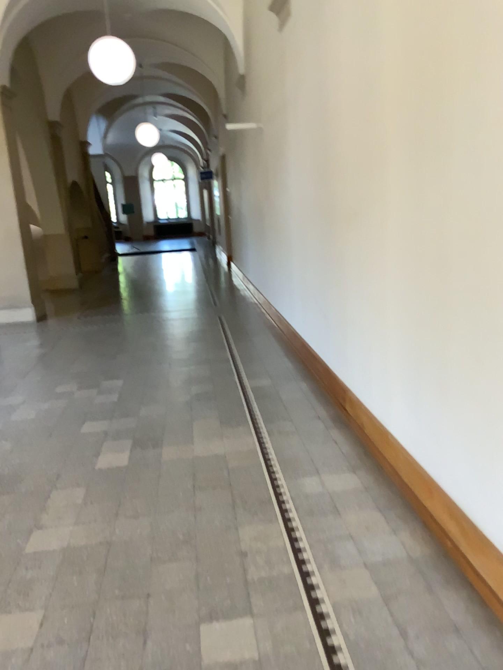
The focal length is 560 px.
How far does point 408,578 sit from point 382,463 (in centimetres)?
91

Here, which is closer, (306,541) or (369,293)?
(306,541)

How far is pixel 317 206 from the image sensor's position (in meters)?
4.15

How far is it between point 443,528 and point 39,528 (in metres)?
1.88

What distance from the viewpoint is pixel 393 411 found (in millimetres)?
2986

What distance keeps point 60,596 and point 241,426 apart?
1.73m

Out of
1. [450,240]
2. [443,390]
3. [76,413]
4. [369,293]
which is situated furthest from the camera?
[76,413]

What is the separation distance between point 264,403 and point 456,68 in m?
2.69

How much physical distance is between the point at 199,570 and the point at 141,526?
478 mm

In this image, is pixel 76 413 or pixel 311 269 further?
pixel 311 269

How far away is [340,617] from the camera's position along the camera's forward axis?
2008 mm

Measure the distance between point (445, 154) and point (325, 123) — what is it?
1.77 m

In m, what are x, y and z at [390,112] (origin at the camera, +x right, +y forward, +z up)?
(0.66, 2.61, 1.01)

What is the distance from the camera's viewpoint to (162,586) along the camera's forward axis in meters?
2.25

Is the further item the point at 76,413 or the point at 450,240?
the point at 76,413

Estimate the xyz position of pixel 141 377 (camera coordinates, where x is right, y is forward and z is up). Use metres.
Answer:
(-0.97, 4.95, -0.44)

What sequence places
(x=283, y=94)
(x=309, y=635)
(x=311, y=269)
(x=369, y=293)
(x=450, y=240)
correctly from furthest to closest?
(x=283, y=94)
(x=311, y=269)
(x=369, y=293)
(x=450, y=240)
(x=309, y=635)

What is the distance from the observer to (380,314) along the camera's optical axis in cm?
305

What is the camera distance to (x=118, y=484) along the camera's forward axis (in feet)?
10.2

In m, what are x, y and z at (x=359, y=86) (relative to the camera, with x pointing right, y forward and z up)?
(0.59, 3.01, 1.31)

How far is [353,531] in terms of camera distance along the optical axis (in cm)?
251

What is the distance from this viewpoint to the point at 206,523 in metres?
2.67

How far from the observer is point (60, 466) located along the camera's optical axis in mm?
3361
